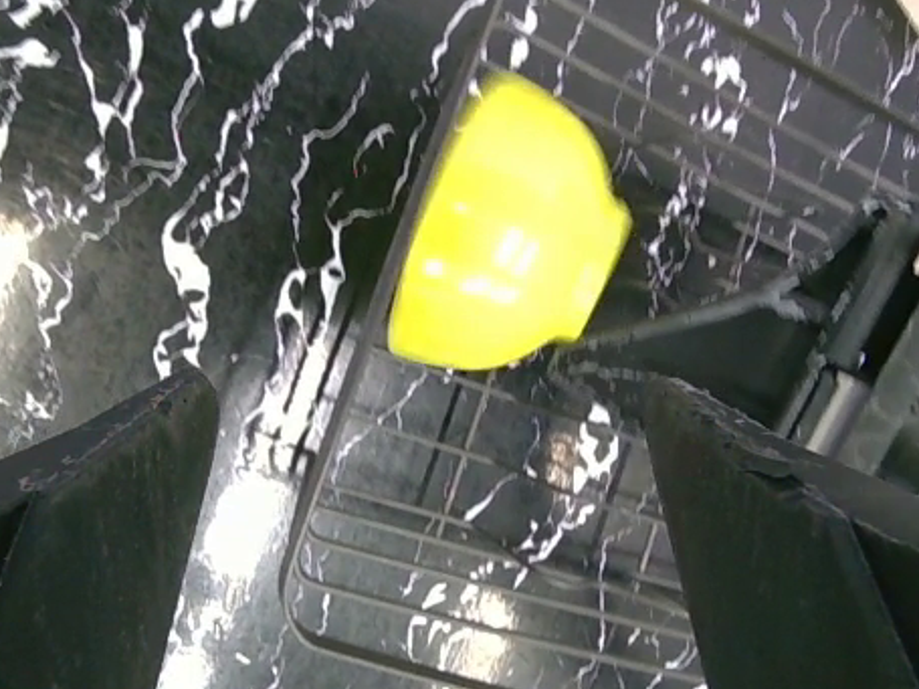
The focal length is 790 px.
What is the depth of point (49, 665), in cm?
8.5
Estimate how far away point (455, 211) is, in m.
0.25
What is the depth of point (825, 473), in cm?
9.7
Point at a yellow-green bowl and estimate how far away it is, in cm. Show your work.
Position in the image: (520, 231)
Opposite edges: (464, 368), (568, 109)
Size in the image = sqrt((568 - 464)^2 + (368 - 109)^2) = 279 px
Physical size: about 9.7 cm
Distance from the camera = focal length * physical size / size in the image = 790 * 9.7 / 279 = 27.5 cm
